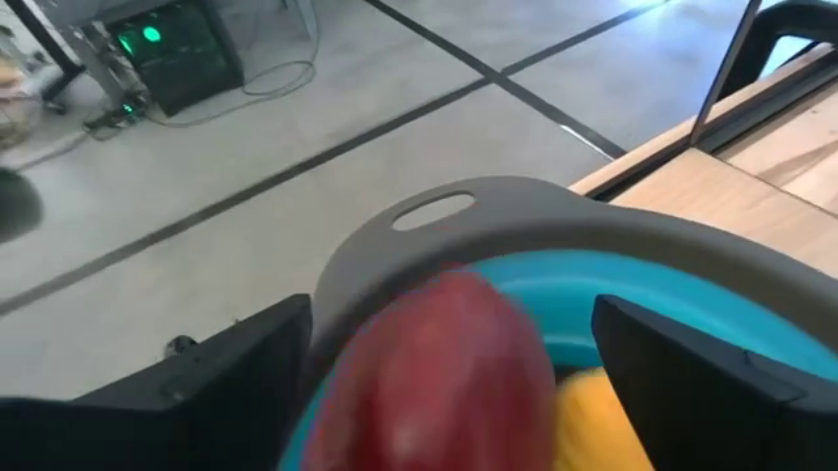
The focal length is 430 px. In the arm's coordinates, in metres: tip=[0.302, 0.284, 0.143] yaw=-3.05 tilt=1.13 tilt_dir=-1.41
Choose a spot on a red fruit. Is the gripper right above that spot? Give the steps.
Red fruit: pixel (437, 404)
Going straight down, the gripper lands at: (464, 340)
Error right in the picture ≈ -0.008 m
Error up in the picture ≈ -0.017 m
Picture right, in the arm's axes = (cos(yaw), sin(yaw)) = (cos(-3.05), sin(-3.05)) = (-0.996, -0.091)
Picture up, in the arm's axes = (-sin(yaw), cos(yaw)) = (0.091, -0.996)
Move = error right × picture right + error up × picture up = -0.008 × (-0.996, -0.091) + (-0.017) × (0.091, -0.996) = (0.006, 0.018) m
Target = tip + move = (0.302, 0.284) + (0.006, 0.018) = (0.308, 0.302) m
Distance to move = √(0.006² + 0.018²) = 0.019 m
Lined up (within 0.02 m)? 0.019 < 0.02, so yes
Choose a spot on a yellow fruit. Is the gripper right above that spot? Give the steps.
Yellow fruit: pixel (585, 419)
Going straight down, the gripper lands at: (464, 340)
Error right in the picture ≈ 0.035 m
Error up in the picture ≈ -0.010 m
Picture right, in the arm's axes = (cos(yaw), sin(yaw)) = (cos(-3.05), sin(-3.05)) = (-0.996, -0.091)
Picture up, in the arm's axes = (-sin(yaw), cos(yaw)) = (0.091, -0.996)
Move = error right × picture right + error up × picture up = 0.035 × (-0.996, -0.091) + (-0.010) × (0.091, -0.996) = (-0.036, 0.007) m
Target = tip + move = (0.302, 0.284) + (-0.036, 0.007) = (0.266, 0.291) m
Distance to move = √((-0.036)² + 0.007²) = 0.037 m
Lined up (within 0.02 m)? 0.037 ≥ 0.02, so no
